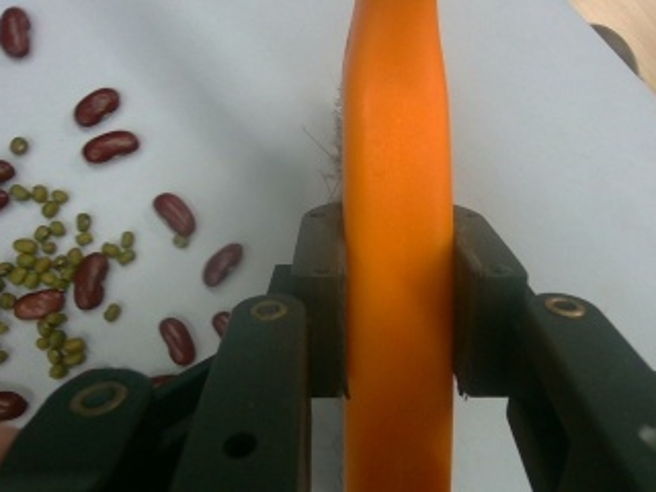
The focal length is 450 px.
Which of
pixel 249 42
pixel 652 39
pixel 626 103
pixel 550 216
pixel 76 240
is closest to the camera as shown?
pixel 76 240

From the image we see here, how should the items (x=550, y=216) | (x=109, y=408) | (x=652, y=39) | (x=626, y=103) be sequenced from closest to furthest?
(x=109, y=408) → (x=550, y=216) → (x=626, y=103) → (x=652, y=39)

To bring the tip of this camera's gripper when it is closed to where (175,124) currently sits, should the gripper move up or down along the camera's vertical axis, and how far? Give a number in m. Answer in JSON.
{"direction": "up", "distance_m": 0.050}

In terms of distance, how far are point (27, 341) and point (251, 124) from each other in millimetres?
100

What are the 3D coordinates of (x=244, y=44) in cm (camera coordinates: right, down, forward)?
(-3.2, -7.7, 17.3)

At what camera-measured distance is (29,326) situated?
0.138 m

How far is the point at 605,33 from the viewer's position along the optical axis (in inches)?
9.69

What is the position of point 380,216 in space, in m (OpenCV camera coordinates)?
(0.009, -0.005, 0.077)

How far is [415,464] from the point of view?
0.078 metres

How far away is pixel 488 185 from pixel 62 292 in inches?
6.44

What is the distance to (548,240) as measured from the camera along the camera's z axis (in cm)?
19.2

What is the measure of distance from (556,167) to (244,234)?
14.6cm

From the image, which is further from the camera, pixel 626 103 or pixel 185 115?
pixel 626 103

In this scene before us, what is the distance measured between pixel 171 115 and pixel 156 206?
3.4 centimetres

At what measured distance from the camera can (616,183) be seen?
0.209 meters

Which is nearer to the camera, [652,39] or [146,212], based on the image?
[146,212]

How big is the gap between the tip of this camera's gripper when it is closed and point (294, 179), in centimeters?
7.0

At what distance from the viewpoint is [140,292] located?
147mm

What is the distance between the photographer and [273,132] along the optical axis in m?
0.169

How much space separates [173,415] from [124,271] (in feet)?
0.305

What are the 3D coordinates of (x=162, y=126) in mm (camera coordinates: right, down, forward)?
(-57, -42, 159)

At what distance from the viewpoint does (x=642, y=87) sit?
8.89 inches

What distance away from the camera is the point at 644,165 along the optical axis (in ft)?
0.709

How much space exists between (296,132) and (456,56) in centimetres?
8.6

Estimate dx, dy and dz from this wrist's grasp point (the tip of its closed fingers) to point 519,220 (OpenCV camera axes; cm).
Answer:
(6.8, -1.8, 7.9)

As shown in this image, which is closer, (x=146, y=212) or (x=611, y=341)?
(x=611, y=341)

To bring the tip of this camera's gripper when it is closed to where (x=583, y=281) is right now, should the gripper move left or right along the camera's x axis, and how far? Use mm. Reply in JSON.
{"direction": "right", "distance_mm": 99}
